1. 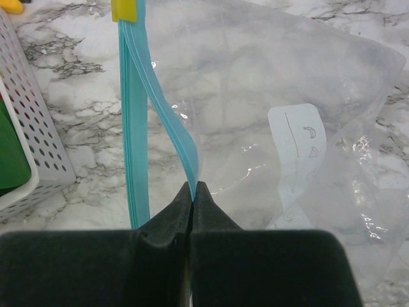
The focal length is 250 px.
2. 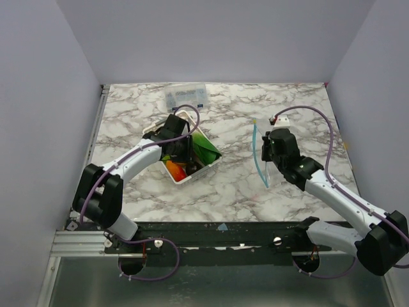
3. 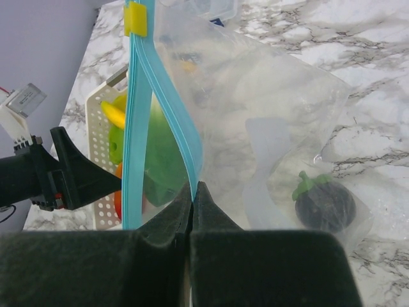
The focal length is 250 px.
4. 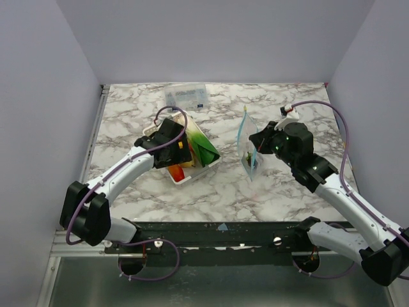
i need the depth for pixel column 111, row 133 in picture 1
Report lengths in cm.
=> Roughly 31.4 cm.
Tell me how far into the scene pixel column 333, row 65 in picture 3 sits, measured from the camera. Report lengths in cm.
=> Roughly 36.9 cm.
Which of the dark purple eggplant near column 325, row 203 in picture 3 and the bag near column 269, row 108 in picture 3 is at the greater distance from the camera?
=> The bag.
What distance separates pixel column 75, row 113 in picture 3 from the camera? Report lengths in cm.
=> Roughly 66.6 cm.
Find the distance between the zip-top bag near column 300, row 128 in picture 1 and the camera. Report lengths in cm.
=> Roughly 30.1 cm.
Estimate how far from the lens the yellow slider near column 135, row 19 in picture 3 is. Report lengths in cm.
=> Roughly 11.6 cm.
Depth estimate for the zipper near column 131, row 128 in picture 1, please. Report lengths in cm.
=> Roughly 13.3 cm.
